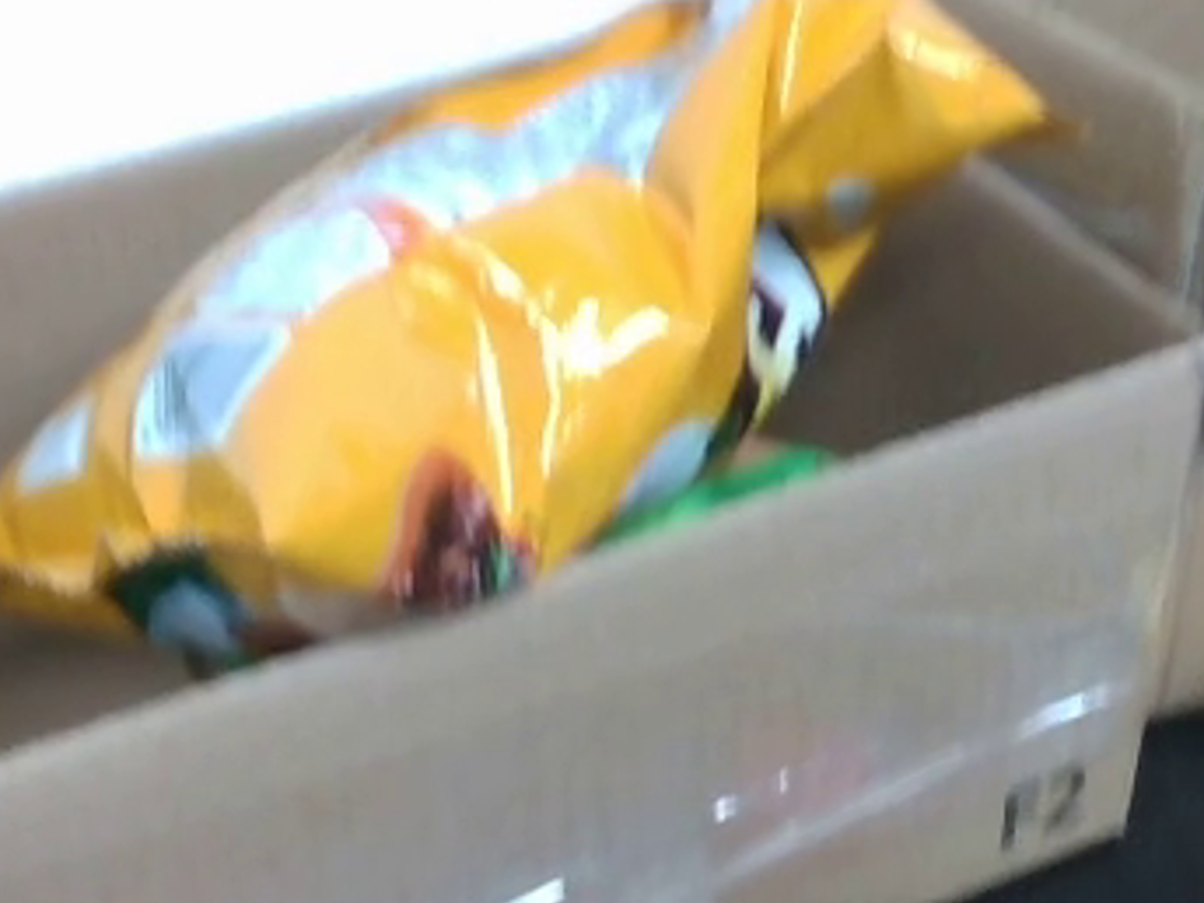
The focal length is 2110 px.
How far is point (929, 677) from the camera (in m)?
0.48
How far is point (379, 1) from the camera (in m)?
0.57
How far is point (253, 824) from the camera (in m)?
0.41
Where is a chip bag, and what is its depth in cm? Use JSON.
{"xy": [512, 316], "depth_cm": 38.9}
